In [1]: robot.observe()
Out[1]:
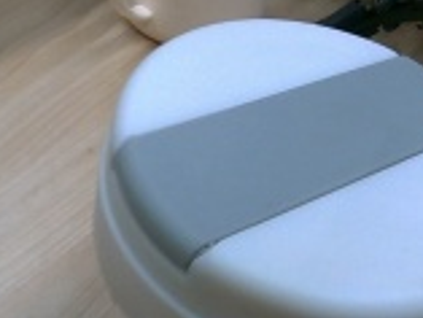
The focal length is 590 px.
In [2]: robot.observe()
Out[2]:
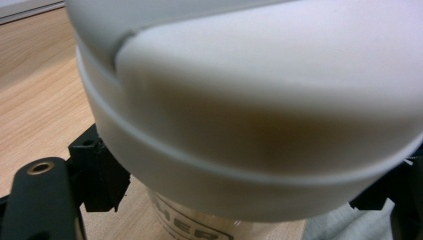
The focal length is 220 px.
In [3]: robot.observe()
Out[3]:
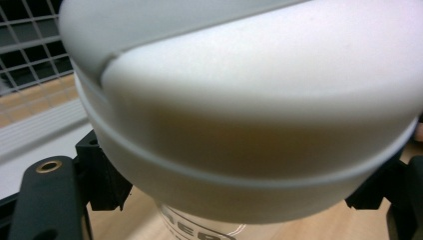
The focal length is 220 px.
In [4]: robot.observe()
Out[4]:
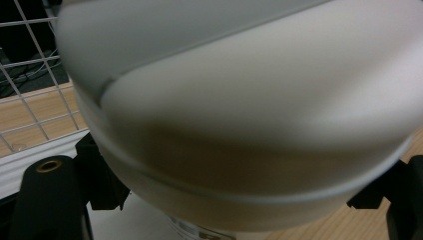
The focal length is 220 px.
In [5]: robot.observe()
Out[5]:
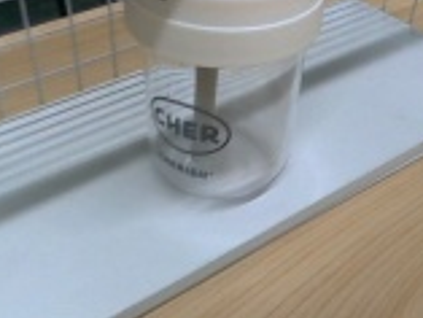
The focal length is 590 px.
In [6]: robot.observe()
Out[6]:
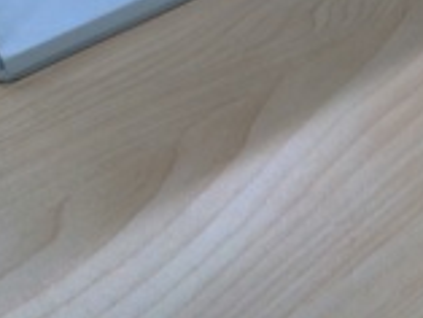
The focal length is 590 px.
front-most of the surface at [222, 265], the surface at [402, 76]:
the surface at [222, 265]
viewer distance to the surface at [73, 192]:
21.7 centimetres
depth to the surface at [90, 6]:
26.2 centimetres
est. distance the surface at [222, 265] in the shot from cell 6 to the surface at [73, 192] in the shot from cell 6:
6.2 centimetres
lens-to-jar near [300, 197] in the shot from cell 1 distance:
9.9 centimetres
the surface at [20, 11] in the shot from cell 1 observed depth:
32.5 centimetres
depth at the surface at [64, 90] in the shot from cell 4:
25.5 centimetres
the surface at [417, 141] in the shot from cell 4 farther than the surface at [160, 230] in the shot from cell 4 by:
9.3 centimetres
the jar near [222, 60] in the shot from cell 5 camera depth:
22.1 centimetres
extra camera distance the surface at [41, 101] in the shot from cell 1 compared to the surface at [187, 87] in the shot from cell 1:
16.0 centimetres
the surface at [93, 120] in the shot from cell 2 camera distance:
15.5 centimetres
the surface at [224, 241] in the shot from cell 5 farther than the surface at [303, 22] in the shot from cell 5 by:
4.5 centimetres
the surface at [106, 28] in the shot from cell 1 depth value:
32.8 centimetres
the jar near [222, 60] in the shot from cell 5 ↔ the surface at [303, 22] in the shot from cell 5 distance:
3.4 centimetres
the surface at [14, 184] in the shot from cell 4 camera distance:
16.1 centimetres
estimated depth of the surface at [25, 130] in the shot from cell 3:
28.1 centimetres
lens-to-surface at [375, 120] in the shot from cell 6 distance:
24.0 centimetres
